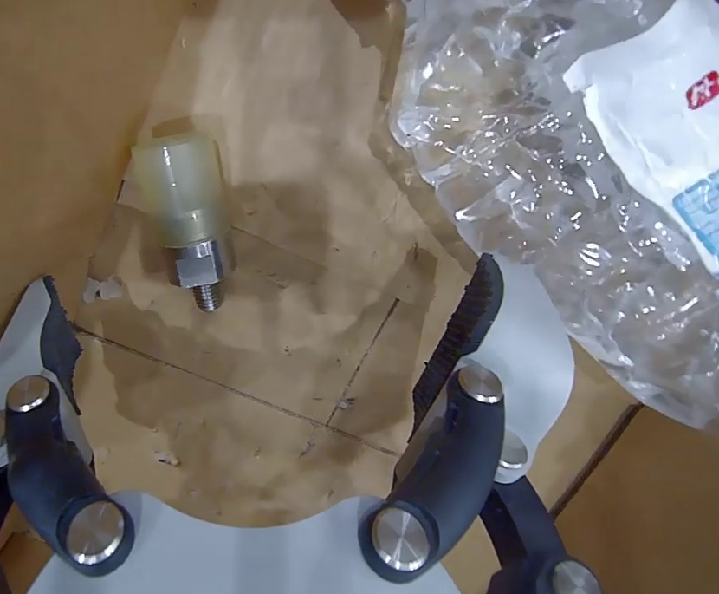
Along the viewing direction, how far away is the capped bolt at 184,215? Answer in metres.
~0.123 m
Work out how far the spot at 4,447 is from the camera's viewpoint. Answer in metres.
~0.066 m
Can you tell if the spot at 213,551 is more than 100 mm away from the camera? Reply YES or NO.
NO
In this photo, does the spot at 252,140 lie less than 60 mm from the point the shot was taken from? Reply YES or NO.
NO
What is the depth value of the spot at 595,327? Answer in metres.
~0.141 m
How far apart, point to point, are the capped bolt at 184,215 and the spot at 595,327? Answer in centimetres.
~13.1 cm
